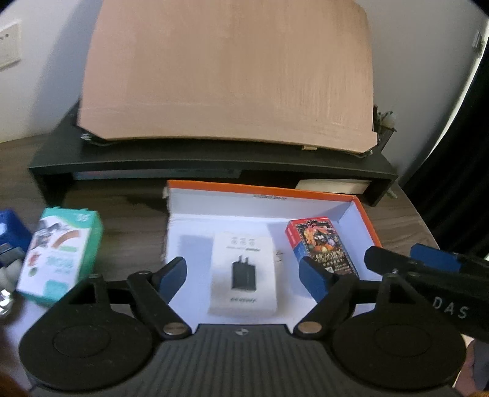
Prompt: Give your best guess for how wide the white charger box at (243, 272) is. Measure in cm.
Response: 5.7 cm

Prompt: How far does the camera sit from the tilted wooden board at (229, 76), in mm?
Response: 219 mm

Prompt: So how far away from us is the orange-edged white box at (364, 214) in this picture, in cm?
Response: 25.3 cm

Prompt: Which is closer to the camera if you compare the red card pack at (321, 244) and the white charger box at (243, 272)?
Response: The white charger box

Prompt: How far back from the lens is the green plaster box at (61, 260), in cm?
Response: 15.2 cm

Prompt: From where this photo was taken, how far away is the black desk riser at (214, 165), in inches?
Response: 8.5 in

